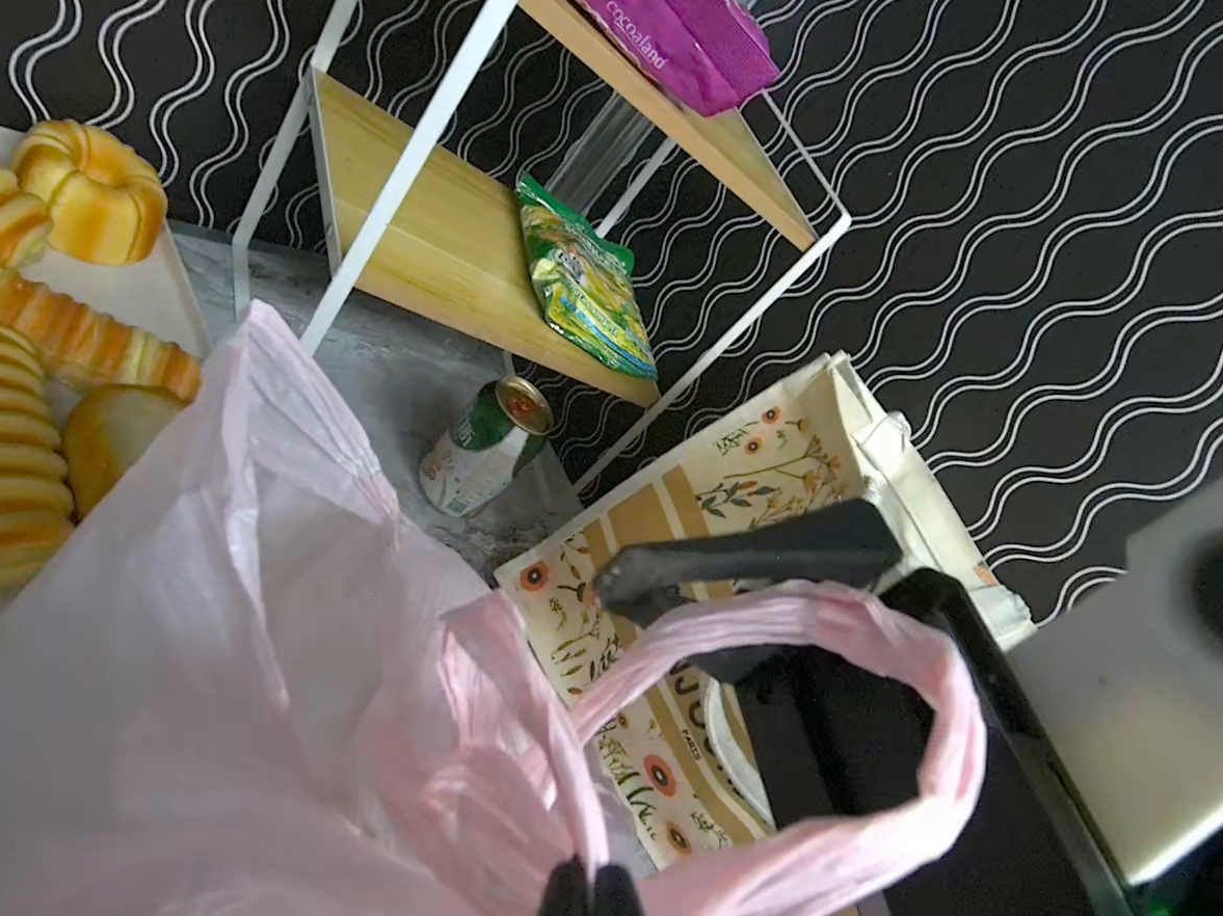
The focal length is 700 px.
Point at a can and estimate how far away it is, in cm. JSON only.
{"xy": [495, 437], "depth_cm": 53.0}
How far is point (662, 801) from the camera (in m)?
0.530
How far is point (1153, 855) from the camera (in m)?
0.136
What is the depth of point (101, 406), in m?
0.388
